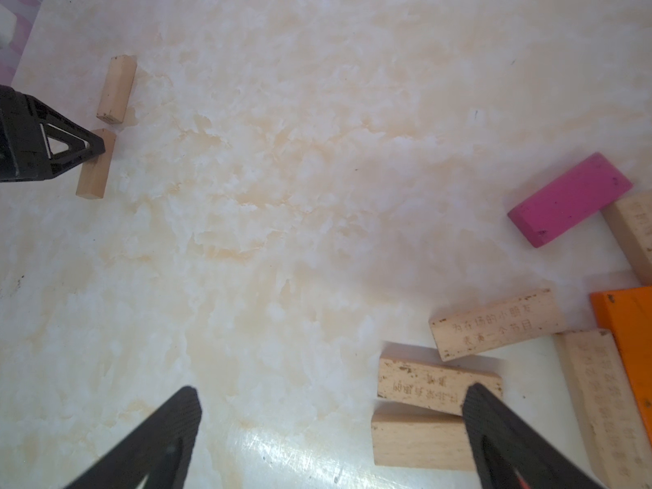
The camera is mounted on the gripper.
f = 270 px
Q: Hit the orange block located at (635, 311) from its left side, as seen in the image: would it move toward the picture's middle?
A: No.
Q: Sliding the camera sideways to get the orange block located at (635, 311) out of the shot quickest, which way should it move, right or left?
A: Left.
